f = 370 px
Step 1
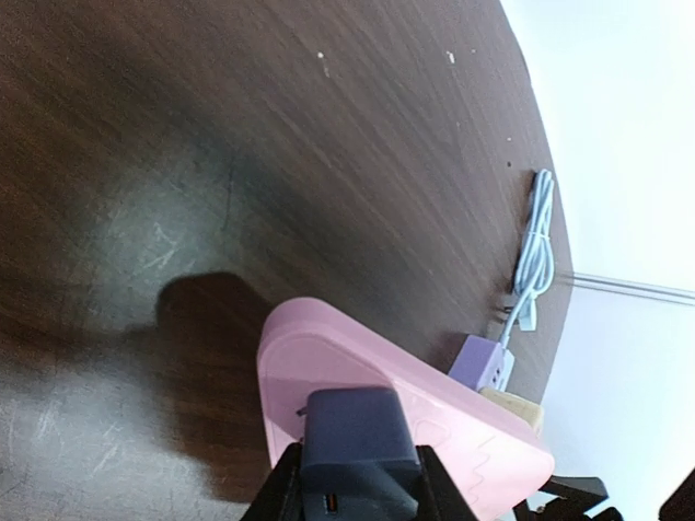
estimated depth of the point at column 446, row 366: 304 mm.
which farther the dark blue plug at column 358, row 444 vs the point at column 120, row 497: The point at column 120, row 497.
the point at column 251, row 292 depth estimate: 156 mm.
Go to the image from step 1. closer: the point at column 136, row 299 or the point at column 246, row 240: The point at column 136, row 299.
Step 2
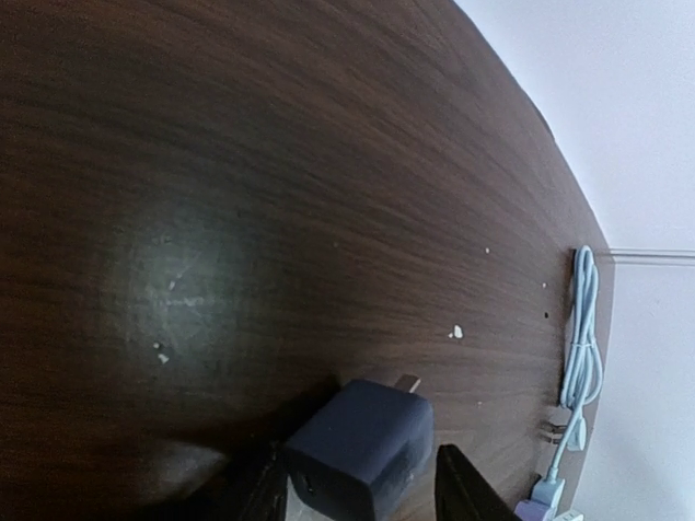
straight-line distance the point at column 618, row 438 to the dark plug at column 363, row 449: 886 mm.
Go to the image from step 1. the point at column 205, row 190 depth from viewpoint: 134 mm.
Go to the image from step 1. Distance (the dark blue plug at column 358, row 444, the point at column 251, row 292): 94 mm.
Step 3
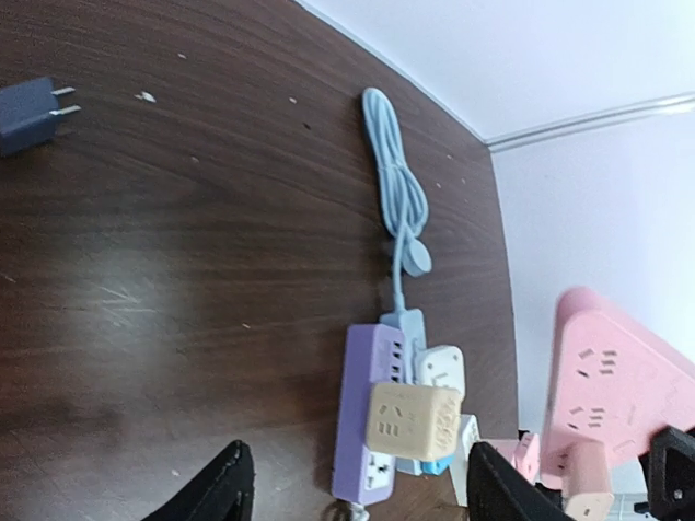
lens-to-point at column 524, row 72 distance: 530 mm.
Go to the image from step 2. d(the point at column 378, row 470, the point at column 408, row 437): 14 mm.
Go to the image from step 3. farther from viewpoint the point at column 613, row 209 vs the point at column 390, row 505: The point at column 613, row 209.
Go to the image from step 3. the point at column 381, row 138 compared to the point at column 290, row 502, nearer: The point at column 290, row 502.
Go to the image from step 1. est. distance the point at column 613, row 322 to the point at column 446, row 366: 714 mm.
